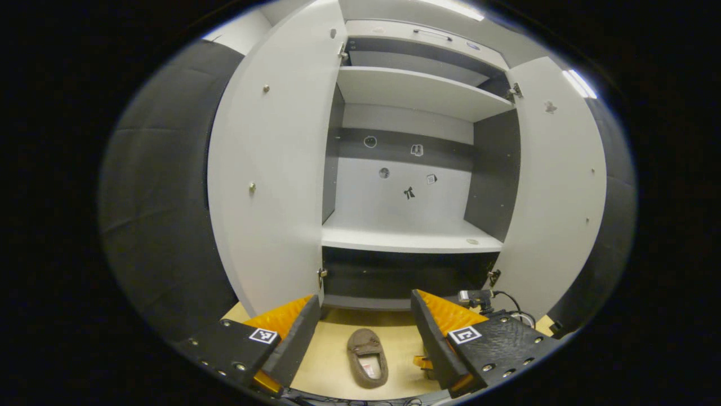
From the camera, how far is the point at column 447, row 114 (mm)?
500
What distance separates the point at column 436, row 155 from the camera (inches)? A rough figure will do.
22
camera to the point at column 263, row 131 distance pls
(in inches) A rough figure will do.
5
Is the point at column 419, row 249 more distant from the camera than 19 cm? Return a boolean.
true
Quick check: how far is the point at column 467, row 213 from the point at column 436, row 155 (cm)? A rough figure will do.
26
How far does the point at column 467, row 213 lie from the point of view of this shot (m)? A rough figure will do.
0.57
